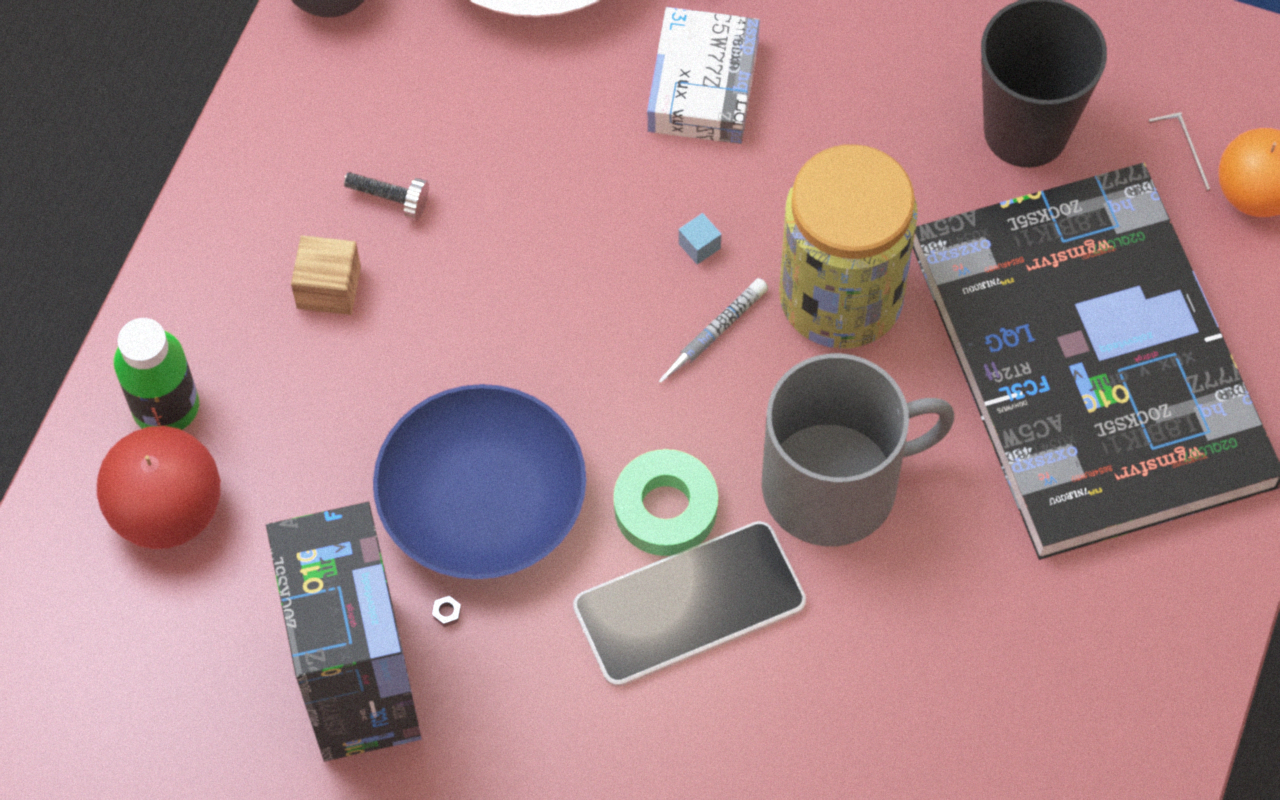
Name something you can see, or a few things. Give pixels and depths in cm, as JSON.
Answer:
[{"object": "nut", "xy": [446, 603], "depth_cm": 185.4}, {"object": "bolt", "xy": [393, 192], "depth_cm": 197.2}]

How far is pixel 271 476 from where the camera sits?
1899mm

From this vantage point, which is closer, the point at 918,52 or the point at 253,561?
the point at 253,561

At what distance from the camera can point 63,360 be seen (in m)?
2.967

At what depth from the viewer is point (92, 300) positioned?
9.834 feet

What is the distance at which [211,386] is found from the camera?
75.93 inches

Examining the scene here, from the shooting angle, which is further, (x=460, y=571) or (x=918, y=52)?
(x=918, y=52)

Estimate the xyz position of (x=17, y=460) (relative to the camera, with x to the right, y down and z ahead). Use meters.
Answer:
(-0.633, 0.062, 2.918)

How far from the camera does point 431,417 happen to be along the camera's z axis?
1894 millimetres

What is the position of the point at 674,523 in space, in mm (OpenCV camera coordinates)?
(22, 80, 1862)

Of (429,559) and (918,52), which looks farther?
(918,52)

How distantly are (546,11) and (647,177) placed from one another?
13.7 cm

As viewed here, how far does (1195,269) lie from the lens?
1962mm

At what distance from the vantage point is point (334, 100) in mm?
2026

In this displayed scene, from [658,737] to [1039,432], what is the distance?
0.323 meters

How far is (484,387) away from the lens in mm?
1891

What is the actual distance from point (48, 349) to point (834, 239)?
1372 mm

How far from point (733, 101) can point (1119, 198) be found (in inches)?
10.77
